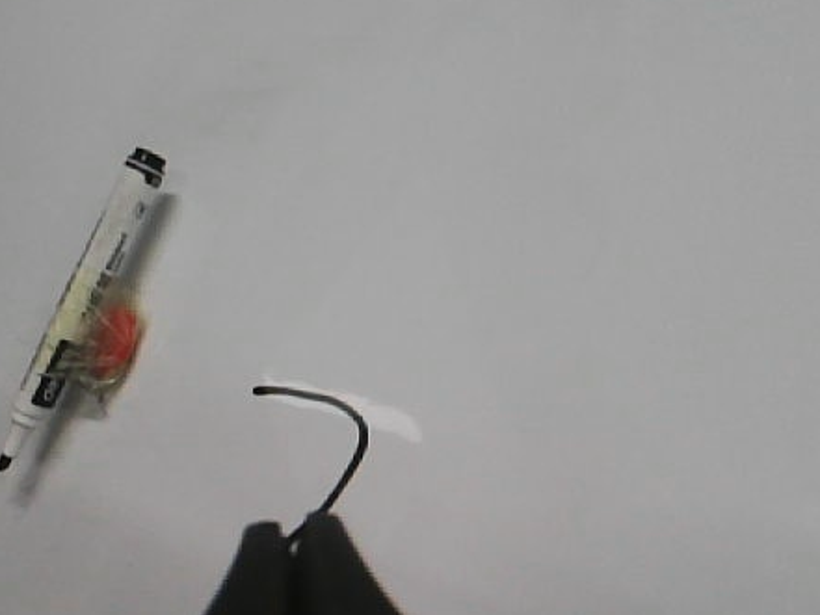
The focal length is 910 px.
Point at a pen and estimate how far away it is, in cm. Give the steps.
Location: (132, 196)
Edges: (3, 469), (153, 153)
Span in pixels = √((153 − 3)² + (469 − 153)²) = 350 px
Physical span ≈ 13.9 cm
Depth = focal length × physical span / span in pixels = 910 × 13.9 / 350 = 36.1 cm
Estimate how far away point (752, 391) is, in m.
0.229
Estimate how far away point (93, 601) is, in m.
0.342
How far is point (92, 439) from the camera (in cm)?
36.2
